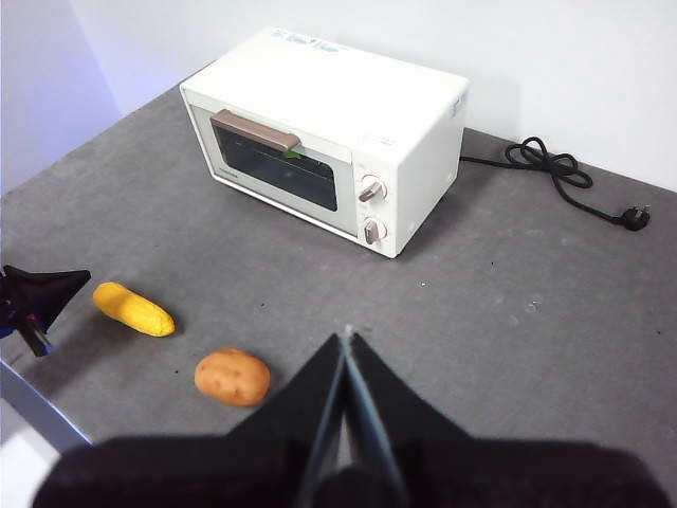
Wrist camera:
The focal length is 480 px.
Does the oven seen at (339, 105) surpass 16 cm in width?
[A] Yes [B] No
A
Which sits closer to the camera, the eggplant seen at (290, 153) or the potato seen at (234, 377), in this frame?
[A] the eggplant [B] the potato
B
